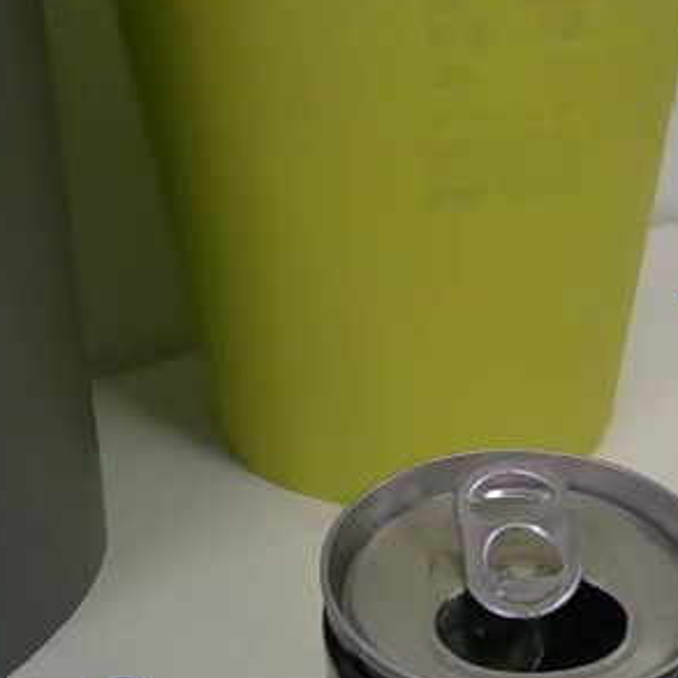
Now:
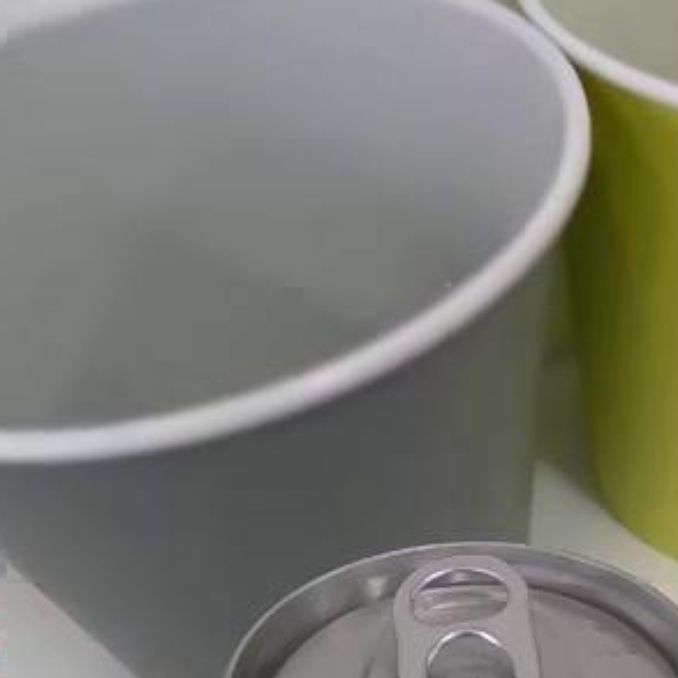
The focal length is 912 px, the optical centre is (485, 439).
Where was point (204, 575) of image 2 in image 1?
out of view
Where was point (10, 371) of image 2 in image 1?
out of view
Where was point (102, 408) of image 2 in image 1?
out of view
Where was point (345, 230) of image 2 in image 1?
out of view
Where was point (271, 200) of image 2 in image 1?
out of view
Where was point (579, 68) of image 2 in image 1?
out of view
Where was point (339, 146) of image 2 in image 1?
out of view
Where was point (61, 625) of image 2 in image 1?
out of view
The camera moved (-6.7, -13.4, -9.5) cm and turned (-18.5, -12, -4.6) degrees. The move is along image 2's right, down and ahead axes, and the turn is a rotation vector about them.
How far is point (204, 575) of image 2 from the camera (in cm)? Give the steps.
In image 1: out of view, so can't triangulate
Depth by eye ~ 21.8 cm
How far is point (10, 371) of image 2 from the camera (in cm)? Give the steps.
In image 1: out of view, so can't triangulate
Depth by eye ~ 32.2 cm
